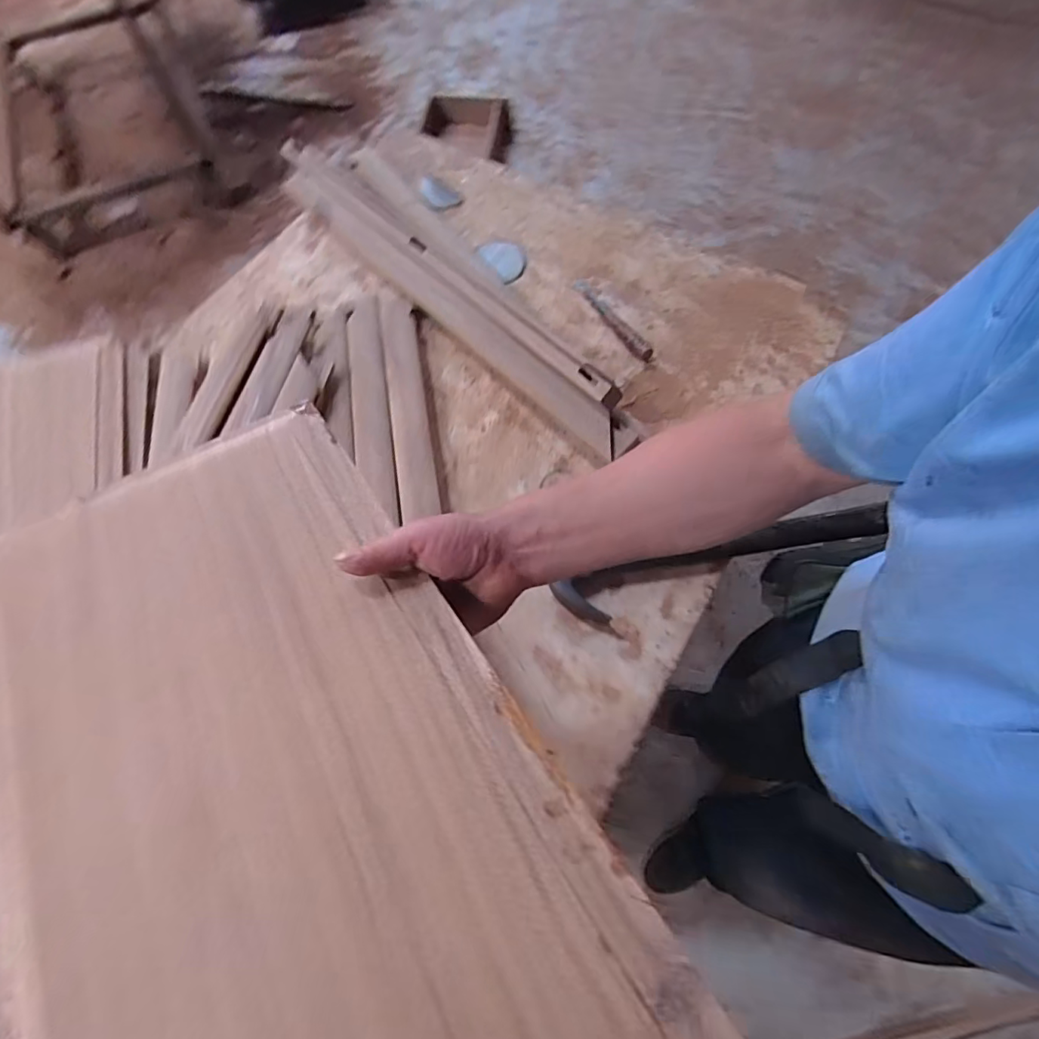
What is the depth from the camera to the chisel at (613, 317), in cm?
77.1
